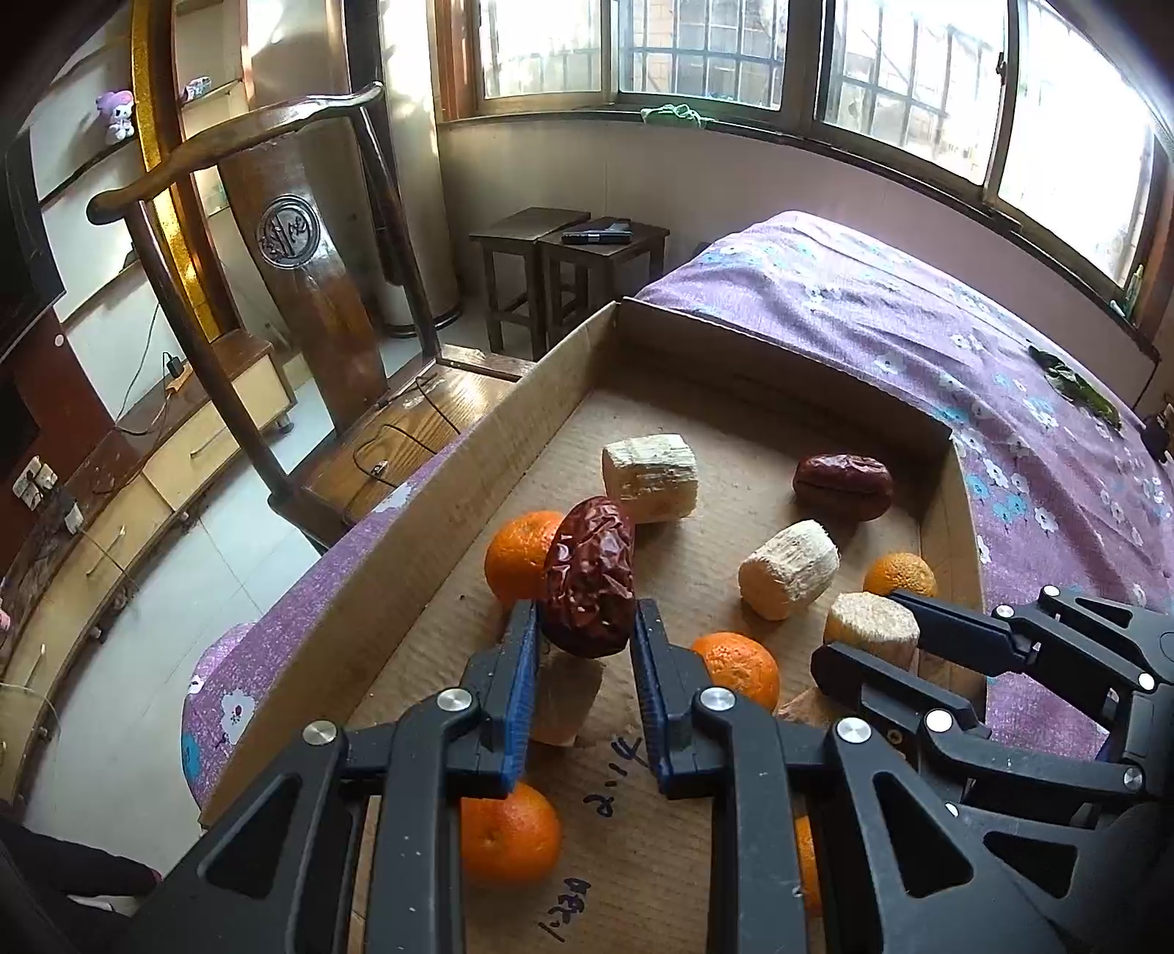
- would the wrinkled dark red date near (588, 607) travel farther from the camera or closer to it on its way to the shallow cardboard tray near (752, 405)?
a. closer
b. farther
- b.
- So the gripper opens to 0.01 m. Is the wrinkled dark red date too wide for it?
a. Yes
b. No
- a.
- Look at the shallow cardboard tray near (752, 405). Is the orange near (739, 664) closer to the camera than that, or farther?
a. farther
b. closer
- b.
